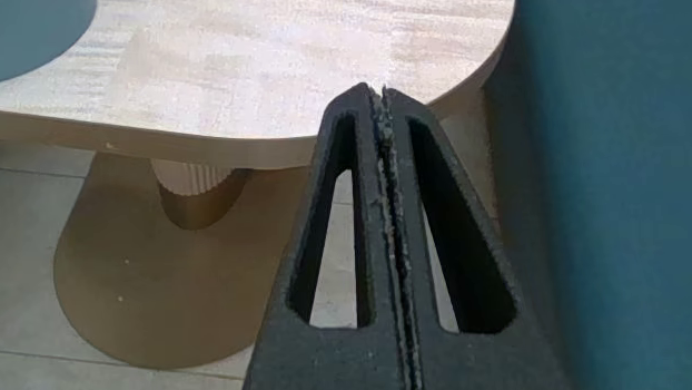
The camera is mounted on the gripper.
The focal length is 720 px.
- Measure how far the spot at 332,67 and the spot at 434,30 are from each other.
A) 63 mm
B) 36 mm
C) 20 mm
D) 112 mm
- A) 63 mm
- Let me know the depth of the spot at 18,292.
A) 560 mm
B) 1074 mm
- B) 1074 mm
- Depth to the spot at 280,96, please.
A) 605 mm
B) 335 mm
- B) 335 mm
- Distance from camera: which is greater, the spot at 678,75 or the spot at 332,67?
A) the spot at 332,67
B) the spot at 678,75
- B) the spot at 678,75
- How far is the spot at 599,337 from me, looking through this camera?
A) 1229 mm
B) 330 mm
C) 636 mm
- C) 636 mm
